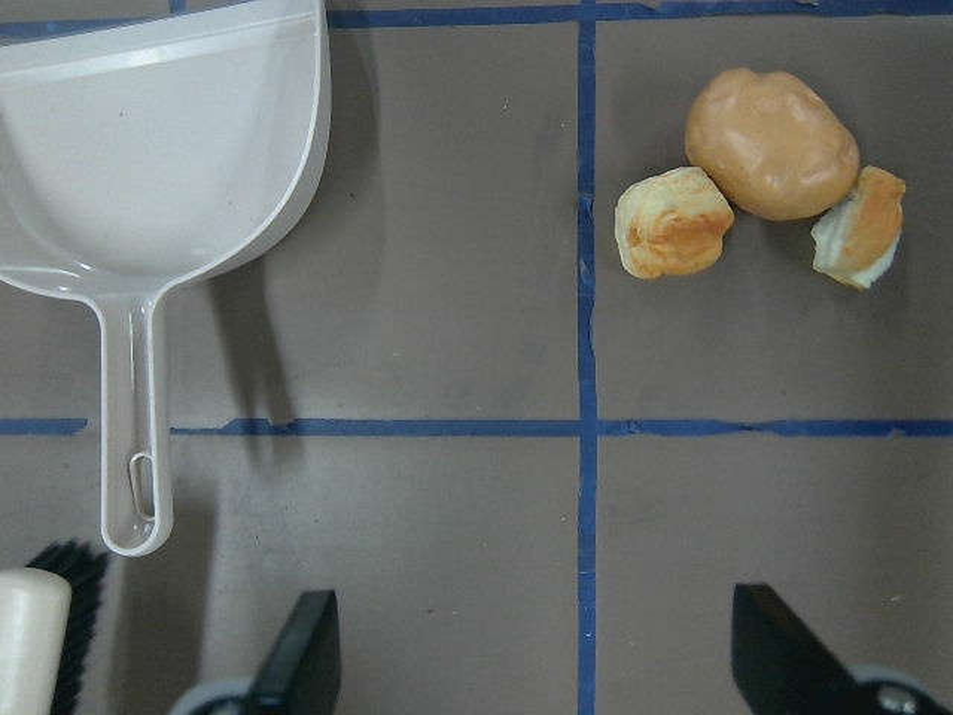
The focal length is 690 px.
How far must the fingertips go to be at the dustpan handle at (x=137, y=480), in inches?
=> 10.2
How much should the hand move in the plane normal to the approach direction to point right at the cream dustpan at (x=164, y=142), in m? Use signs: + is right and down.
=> -0.201, -0.157
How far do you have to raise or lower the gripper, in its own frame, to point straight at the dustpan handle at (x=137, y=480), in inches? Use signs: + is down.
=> 0.9
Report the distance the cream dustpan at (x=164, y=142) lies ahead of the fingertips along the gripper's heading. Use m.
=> 0.271
